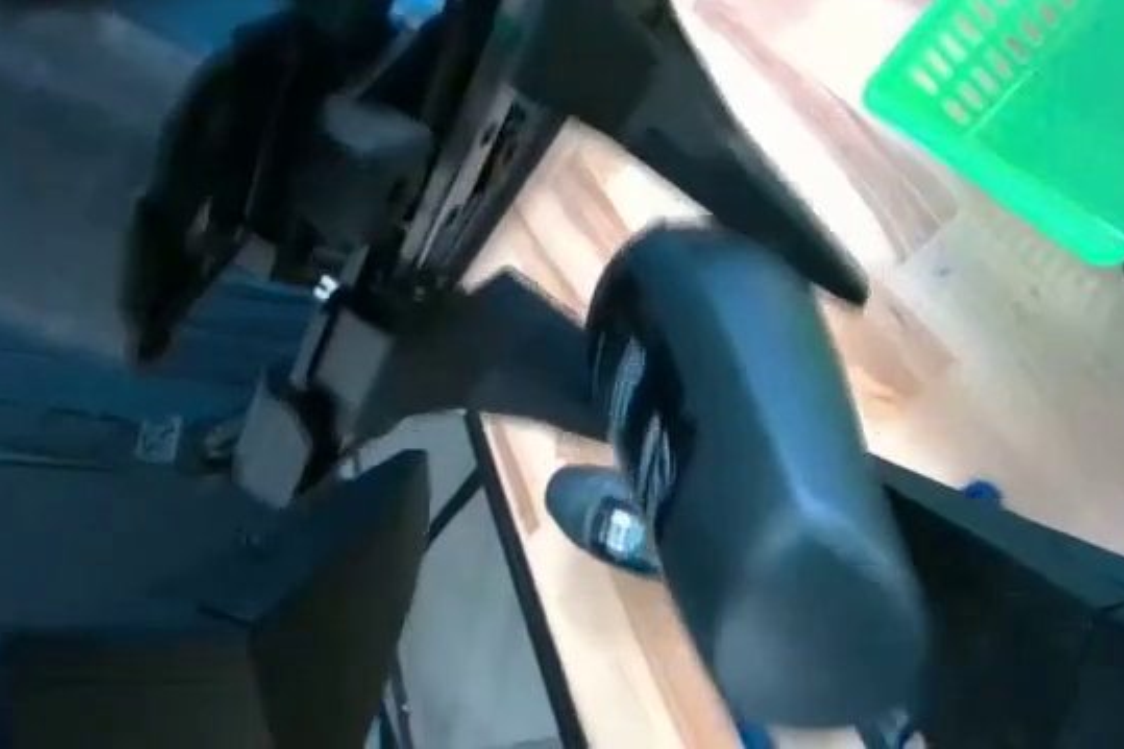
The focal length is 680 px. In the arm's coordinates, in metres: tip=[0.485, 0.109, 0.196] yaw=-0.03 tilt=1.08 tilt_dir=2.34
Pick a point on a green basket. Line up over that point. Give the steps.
Green basket: at (1072, 94)
Where the gripper would land: (1088, 539)
Gap right in the picture ~ 0.025 m, after correcting for the viewing angle (in raw pixels, the point is left of the landing spot)
Gap up in the picture ~ 0.159 m
Picture right, in the arm's axes = (cos(yaw), sin(yaw)) = (cos(-0.03), sin(-0.03)) = (1.000, -0.030)
Picture up, in the arm's axes = (-sin(yaw), cos(yaw)) = (0.030, 1.000)
Move = gap right * picture right + gap up * picture up = 0.025 * (1.000, -0.030) + 0.159 * (0.030, 1.000) = (0.030, 0.158) m
Target = tip + move = (0.485, 0.109) + (0.030, 0.158) = (0.515, 0.267) m
Length of the move = sqrt(0.030**2 + 0.158**2) = 0.161 m
Lined up before the move (within 0.02 m)? 0.161 >= 0.02, so no
